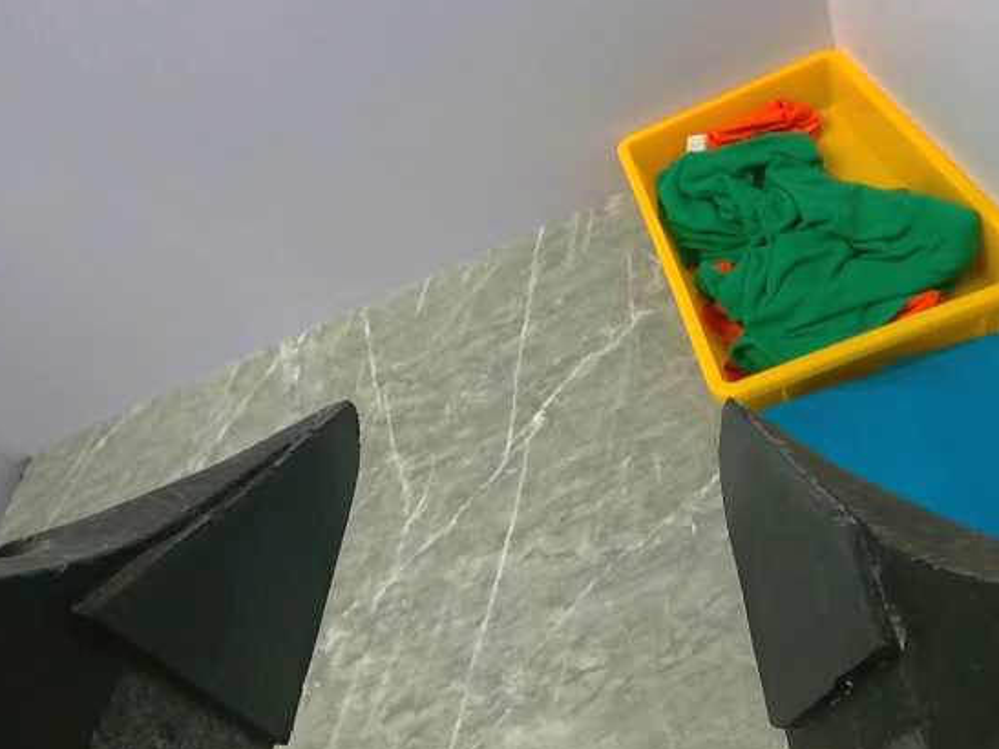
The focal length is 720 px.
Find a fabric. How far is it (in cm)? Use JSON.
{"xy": [778, 116], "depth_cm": 74.7}
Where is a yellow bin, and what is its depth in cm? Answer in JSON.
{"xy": [872, 145], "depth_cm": 70.0}
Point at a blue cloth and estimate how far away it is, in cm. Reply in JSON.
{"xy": [981, 428], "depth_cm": 47.5}
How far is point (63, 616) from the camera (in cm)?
6.2
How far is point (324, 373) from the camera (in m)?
0.839
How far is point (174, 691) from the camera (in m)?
0.080
